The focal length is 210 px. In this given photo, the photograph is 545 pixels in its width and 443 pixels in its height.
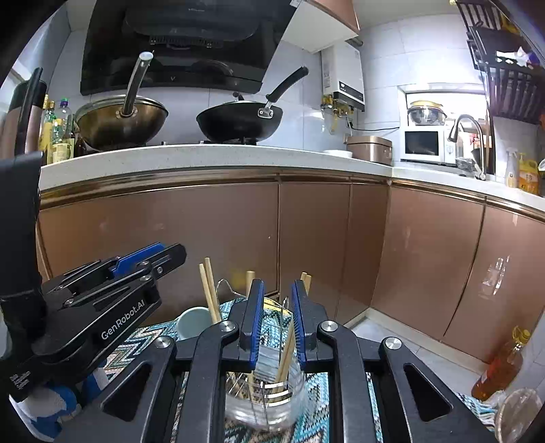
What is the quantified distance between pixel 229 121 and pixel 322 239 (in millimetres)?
482

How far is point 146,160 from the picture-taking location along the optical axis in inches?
12.25

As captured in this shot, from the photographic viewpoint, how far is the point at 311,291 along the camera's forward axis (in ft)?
2.208

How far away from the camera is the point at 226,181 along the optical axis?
420mm

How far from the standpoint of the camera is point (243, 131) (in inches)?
25.23

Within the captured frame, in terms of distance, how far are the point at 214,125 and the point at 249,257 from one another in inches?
18.13

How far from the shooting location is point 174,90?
72.6 cm

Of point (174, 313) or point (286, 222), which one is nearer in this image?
point (174, 313)

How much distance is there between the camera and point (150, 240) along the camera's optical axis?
1.165 feet

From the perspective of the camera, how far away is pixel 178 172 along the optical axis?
0.358 m

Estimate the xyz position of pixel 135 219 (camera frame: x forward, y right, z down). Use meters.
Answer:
(0.329, -0.267, -0.024)

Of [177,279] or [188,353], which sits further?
[177,279]

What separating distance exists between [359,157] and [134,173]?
4.074ft

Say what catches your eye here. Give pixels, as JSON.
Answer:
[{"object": "black range hood", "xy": [177, 41]}, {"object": "zigzag cloth", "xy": [150, 337]}]

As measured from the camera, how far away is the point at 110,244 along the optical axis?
30.7 cm

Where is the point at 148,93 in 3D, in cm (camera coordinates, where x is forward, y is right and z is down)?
(65.7, -58.3, -62.7)

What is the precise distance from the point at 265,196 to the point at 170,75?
763 millimetres

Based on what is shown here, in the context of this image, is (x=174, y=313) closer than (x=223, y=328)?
No
